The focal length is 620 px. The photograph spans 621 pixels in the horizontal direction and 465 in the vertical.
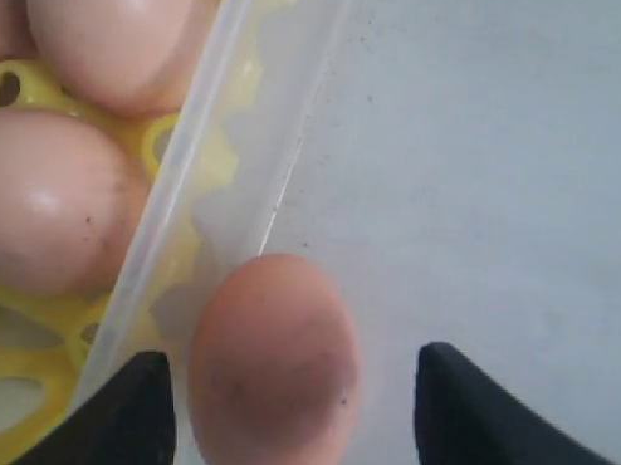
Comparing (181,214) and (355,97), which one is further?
(355,97)

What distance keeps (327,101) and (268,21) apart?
0.041 metres

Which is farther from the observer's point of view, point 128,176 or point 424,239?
point 424,239

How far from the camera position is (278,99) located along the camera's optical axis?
17.0 cm

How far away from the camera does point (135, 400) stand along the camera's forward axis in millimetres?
95

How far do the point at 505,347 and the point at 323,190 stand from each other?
0.065 meters

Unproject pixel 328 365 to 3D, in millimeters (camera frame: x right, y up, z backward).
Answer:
(4, -29, -136)

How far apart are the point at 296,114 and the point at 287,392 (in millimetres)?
84

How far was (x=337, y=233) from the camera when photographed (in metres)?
0.179

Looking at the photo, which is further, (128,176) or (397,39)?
(397,39)

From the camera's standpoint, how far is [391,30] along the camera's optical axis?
0.182m

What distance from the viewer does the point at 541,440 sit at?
0.275ft

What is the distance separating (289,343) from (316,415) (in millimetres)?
16

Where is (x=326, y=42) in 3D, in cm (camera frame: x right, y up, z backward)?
(0.5, 5.6, -18.1)

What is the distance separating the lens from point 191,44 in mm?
134

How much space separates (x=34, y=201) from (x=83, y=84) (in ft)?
0.101

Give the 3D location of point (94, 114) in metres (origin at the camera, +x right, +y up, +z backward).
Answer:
(-0.052, 0.028, -0.147)

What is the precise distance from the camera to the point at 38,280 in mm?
131

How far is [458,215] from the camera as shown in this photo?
17.2 centimetres

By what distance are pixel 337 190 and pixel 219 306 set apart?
0.058 metres

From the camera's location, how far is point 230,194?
0.161m
